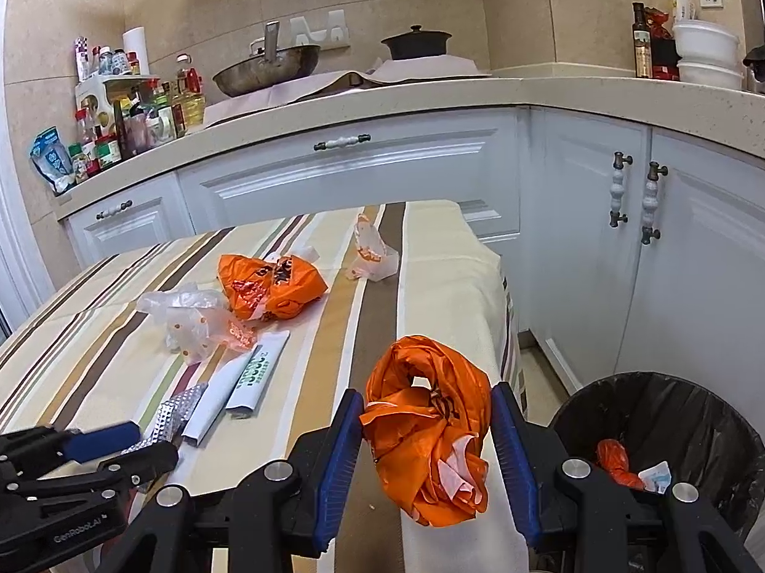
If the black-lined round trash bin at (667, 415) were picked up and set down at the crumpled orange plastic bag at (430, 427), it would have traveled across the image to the left.
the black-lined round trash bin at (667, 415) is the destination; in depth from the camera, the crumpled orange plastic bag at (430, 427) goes farther
